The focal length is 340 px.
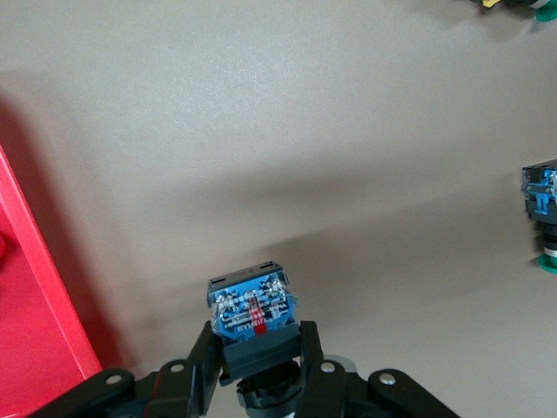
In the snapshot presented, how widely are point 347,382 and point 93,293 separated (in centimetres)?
20.6

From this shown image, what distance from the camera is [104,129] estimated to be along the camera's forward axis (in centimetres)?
22.1

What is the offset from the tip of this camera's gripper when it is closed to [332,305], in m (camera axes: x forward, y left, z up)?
(0.093, -0.049, -0.008)

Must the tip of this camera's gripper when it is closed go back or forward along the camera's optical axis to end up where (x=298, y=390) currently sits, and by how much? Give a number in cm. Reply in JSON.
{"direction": "back", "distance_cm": 2.2}

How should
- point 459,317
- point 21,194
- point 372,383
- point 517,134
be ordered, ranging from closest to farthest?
point 372,383 < point 21,194 < point 517,134 < point 459,317

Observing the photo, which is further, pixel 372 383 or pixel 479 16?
pixel 479 16

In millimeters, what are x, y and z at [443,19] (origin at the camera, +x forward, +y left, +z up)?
(216, -105, 125)

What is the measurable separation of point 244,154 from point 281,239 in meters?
0.066

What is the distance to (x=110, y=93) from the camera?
21.6 cm

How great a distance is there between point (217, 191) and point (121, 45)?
109 mm

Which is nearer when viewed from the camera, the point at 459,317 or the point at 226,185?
the point at 226,185

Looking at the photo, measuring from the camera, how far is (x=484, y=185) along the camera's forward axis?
0.242 meters

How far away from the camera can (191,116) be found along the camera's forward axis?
222 mm

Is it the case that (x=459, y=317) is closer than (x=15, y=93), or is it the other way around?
(x=15, y=93)

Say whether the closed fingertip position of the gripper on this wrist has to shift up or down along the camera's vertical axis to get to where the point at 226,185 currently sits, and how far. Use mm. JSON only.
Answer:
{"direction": "up", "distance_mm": 81}

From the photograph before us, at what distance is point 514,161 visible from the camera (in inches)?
9.42

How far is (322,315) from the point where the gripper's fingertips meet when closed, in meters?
0.105

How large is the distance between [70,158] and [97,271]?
0.266 ft

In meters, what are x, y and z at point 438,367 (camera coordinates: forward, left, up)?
(0.275, -0.129, -0.127)

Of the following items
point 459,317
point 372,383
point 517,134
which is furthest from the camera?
point 459,317

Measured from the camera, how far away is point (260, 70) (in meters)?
0.218

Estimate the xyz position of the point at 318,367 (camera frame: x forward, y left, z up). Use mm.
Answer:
(116, -13, -53)

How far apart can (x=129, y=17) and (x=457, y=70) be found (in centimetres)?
21.4

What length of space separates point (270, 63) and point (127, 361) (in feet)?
0.799

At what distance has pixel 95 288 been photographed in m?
0.245

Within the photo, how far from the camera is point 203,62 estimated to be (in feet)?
0.705

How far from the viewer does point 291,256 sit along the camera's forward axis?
0.247 m
